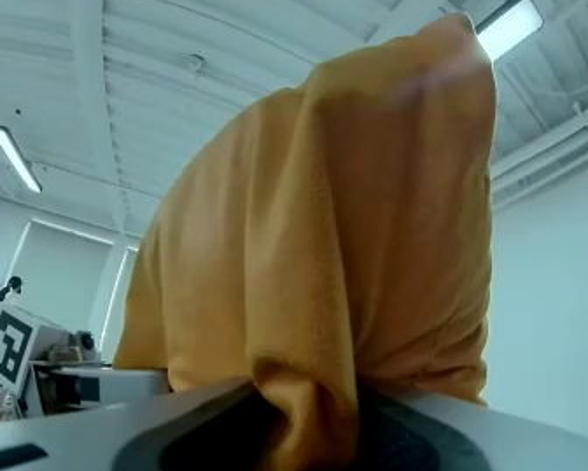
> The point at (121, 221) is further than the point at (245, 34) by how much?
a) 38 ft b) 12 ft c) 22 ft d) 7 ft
d)
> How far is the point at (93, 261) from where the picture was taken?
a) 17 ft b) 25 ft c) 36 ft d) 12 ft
d)
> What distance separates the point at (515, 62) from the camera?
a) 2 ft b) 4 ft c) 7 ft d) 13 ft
b)
